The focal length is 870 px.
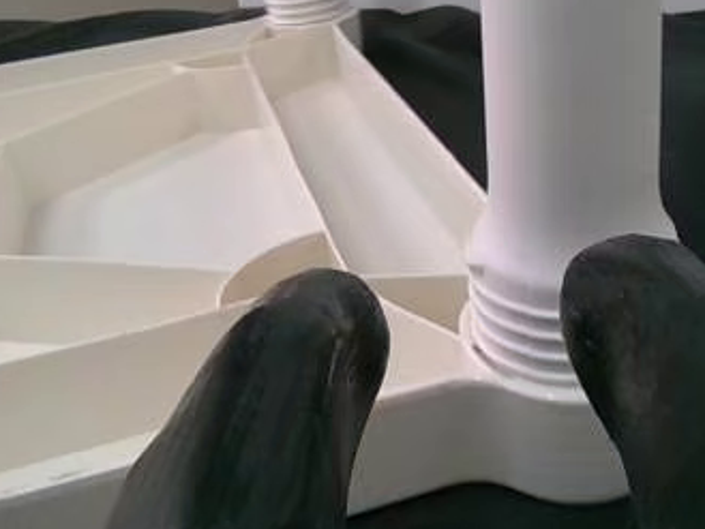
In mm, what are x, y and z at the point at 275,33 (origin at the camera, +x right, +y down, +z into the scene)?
(-36, -109, 404)

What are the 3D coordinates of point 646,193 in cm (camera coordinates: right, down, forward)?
(5.8, -1.4, 16.8)

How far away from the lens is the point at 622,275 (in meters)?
0.09

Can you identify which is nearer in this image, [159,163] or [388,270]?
[388,270]

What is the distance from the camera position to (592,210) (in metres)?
0.17

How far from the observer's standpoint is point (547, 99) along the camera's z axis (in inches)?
6.18

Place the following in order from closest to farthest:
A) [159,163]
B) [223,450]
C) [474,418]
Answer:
[223,450] → [474,418] → [159,163]

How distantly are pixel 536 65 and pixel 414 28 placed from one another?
0.33 meters

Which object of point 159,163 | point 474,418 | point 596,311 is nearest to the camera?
point 596,311

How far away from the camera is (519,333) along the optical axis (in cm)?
18.0

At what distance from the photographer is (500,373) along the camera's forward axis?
0.18 metres

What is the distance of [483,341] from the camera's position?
0.616 ft

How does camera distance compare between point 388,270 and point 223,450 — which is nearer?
point 223,450

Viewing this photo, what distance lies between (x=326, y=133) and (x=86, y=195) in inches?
4.04

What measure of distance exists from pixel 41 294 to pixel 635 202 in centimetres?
17.5

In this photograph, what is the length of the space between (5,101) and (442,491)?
0.936 ft

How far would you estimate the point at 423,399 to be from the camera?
0.578 ft

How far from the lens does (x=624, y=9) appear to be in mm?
149

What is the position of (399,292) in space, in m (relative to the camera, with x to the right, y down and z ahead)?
(0.012, 0.007, 0.212)

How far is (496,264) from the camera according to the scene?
185 millimetres

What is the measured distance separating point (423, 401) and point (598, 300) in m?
0.09

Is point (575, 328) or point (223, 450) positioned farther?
point (575, 328)
